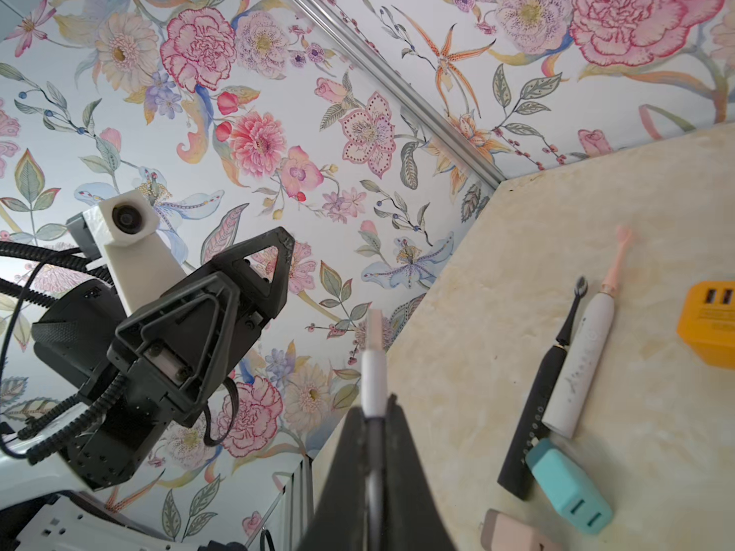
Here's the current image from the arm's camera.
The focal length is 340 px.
A string stretched from the black electric toothbrush @ (536,407) to the teal adapter @ (569,485) would measure 3.4 in.
From the lens, the teal adapter is about 9.2 in away.
Width-wise, the teal adapter comes in at 1.3 in.
